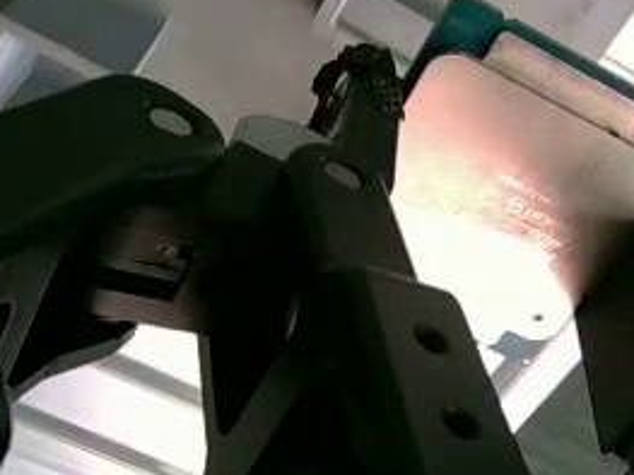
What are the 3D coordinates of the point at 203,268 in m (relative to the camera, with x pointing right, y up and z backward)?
(-0.013, -0.004, -0.115)

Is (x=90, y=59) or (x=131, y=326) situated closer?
(x=131, y=326)

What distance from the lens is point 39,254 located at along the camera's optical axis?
0.326 ft

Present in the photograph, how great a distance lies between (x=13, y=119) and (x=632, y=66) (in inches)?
8.24

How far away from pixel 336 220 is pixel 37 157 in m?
0.03

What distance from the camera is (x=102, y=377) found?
34.8 cm

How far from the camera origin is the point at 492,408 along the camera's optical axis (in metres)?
0.08

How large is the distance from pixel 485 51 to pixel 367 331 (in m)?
0.07

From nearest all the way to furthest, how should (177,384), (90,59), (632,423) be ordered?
1. (632,423)
2. (90,59)
3. (177,384)

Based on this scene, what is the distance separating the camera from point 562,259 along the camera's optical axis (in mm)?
156

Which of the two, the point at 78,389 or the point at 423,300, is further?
the point at 78,389

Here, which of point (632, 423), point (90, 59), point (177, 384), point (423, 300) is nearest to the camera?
point (423, 300)

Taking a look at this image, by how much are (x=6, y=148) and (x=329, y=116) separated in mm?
58

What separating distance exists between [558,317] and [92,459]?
254 millimetres

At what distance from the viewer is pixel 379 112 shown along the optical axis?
0.14 meters

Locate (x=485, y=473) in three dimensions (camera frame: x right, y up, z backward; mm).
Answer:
(14, -19, -76)

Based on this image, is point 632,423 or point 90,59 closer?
point 632,423

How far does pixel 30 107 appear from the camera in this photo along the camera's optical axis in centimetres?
10.4

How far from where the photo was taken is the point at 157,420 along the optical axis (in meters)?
0.36

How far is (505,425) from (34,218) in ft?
0.15

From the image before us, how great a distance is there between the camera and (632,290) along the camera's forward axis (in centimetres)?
14.7

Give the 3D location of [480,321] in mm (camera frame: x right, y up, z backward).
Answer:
(28, -14, -160)

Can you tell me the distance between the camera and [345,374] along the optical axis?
3.37 inches
